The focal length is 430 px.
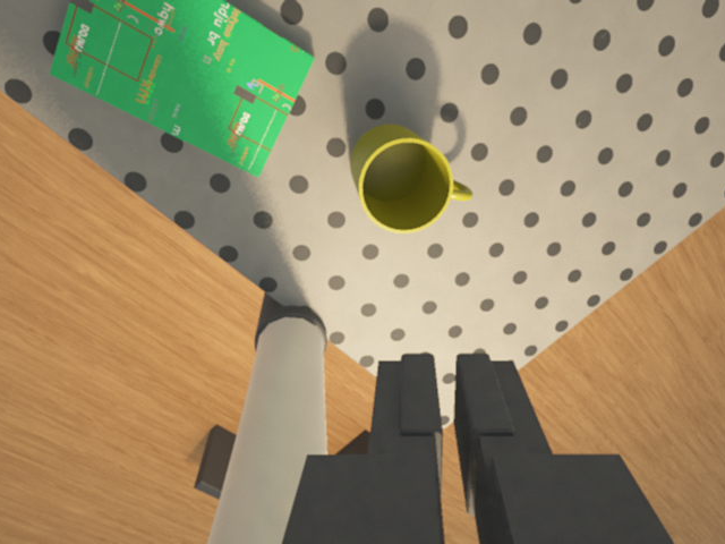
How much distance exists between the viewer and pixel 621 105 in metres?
0.479

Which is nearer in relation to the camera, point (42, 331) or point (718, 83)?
point (718, 83)

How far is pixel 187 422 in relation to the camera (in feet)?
4.938

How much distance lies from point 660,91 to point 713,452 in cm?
227.7

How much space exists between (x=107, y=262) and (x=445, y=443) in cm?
133.3

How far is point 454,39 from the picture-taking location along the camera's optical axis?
435 mm

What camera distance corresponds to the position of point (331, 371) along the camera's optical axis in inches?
58.19

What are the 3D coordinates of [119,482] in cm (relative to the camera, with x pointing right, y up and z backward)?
(-84.0, -73.6, -158.6)

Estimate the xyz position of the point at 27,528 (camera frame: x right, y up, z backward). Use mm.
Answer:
(-1170, -907, -1631)

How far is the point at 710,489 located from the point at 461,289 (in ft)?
8.232

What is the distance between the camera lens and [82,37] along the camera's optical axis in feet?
1.282

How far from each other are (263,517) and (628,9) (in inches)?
22.80

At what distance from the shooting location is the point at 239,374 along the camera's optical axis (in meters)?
1.444

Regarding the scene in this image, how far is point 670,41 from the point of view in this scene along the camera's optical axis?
0.453m

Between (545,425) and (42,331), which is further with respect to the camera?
(545,425)

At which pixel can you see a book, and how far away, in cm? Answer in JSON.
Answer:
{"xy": [186, 70], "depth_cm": 40.7}

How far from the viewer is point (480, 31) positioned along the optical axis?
0.434 m

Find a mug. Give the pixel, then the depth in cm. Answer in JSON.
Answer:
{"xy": [402, 179], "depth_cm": 49.0}
